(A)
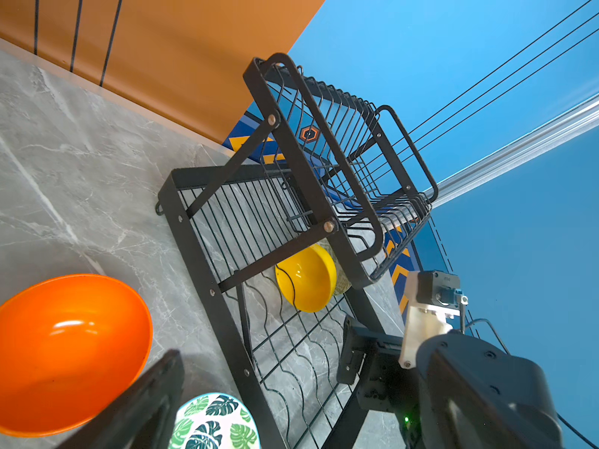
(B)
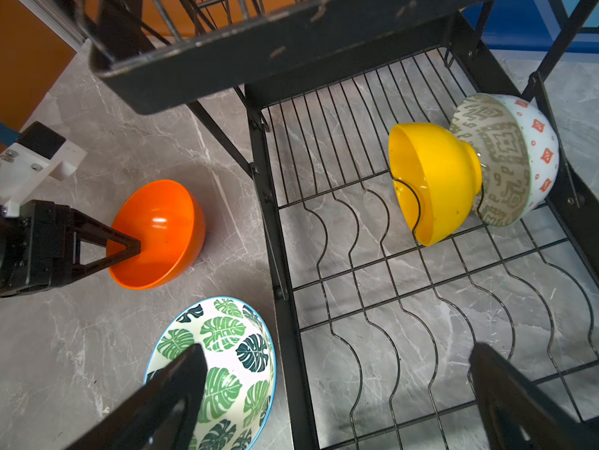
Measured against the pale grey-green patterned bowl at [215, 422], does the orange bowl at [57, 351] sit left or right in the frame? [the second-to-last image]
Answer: Left.
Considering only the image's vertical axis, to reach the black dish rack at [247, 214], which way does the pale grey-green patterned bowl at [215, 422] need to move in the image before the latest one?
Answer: Up.
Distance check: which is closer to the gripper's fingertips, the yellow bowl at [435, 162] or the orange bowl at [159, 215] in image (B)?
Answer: The yellow bowl.
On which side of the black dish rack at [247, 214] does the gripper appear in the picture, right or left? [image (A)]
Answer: Right.
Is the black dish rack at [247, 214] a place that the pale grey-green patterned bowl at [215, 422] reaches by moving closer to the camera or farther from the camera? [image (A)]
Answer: Farther.
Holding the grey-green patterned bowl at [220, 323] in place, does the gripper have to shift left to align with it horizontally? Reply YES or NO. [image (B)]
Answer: YES.
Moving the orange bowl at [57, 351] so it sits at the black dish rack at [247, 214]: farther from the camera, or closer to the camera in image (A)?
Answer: Farther.
